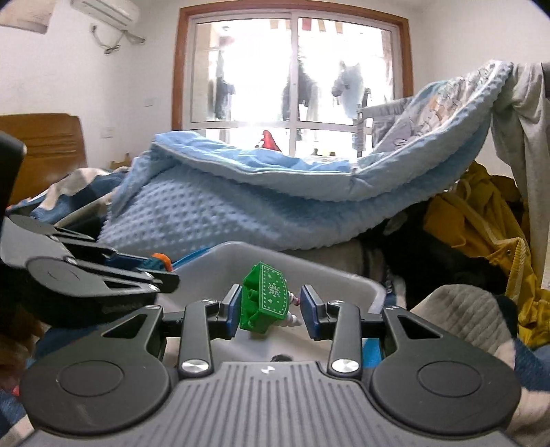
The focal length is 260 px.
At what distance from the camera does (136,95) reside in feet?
6.684

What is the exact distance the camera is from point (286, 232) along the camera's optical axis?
45.7 centimetres

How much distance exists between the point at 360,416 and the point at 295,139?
8.742ft

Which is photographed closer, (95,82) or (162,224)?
(162,224)

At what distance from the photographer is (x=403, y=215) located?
1.553ft

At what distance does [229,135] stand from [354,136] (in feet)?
4.484

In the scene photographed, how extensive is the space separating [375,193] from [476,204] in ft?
0.748

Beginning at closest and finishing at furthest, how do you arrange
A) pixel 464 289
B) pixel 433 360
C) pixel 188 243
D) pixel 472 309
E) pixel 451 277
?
pixel 433 360
pixel 472 309
pixel 464 289
pixel 451 277
pixel 188 243

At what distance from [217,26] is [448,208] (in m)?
2.866

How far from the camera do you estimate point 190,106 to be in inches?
90.80

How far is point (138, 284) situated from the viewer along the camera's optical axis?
141 mm

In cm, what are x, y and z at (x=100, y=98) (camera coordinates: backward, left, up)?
(-165.3, 149.4, 115.9)

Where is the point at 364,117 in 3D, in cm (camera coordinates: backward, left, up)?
(-130.0, -53.2, 64.8)

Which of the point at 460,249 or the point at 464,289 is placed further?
the point at 460,249

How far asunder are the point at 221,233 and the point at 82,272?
0.349 metres

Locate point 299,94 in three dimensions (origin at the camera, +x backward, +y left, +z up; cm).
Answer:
(-243.6, -29.4, 144.6)

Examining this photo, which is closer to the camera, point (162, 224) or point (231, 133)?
point (162, 224)

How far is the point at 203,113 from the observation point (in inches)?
97.84

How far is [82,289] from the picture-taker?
0.318 feet

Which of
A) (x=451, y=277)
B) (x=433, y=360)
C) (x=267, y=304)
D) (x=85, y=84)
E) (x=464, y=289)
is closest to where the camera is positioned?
(x=433, y=360)

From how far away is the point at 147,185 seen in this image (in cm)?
51.0

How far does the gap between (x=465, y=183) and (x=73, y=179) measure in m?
1.158

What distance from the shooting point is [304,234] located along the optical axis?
0.455m
